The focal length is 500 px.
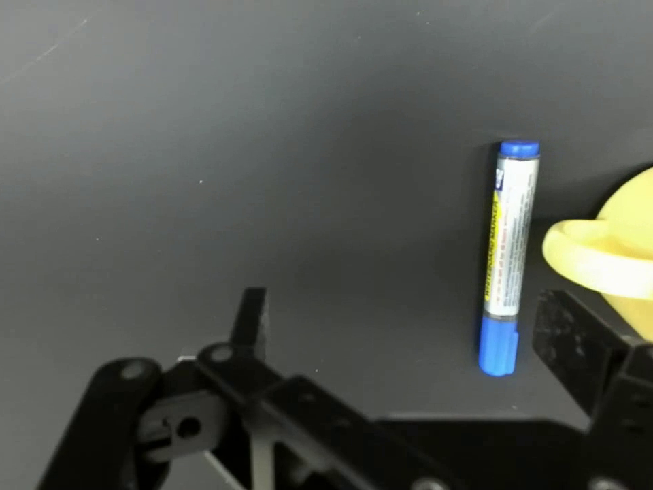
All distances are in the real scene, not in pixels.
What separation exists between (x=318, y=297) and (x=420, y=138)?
0.103 m

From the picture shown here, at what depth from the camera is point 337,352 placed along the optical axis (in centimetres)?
29.8

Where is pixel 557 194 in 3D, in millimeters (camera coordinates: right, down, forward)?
(118, -26, 259)

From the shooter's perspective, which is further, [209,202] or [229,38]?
[209,202]

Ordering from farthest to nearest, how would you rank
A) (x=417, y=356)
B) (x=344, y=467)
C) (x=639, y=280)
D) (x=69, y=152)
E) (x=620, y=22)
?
(x=417, y=356) > (x=69, y=152) > (x=620, y=22) > (x=639, y=280) > (x=344, y=467)

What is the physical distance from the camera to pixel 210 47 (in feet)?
0.788

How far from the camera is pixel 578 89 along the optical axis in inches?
9.48

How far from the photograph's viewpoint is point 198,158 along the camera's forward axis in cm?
25.9

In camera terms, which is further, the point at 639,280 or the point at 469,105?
the point at 469,105

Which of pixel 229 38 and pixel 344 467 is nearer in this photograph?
pixel 344 467

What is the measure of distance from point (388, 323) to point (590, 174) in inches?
5.14

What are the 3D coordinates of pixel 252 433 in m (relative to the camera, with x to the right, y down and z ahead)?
(-0.015, 0.037, 0.096)

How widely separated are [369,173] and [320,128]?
0.034 m

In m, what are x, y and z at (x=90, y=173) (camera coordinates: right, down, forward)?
(-0.127, -0.039, 0.264)

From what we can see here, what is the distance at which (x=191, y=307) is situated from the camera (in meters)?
0.291

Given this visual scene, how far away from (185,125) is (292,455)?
0.200 metres

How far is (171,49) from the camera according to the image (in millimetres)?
241

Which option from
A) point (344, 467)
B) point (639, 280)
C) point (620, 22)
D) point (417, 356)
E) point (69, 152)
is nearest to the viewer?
point (344, 467)

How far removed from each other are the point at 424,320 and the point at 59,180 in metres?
0.217

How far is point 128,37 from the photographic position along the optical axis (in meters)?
0.240

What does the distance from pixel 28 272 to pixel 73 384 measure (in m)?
0.079

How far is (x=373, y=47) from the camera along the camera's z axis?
23.7 cm

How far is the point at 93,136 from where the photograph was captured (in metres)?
0.258
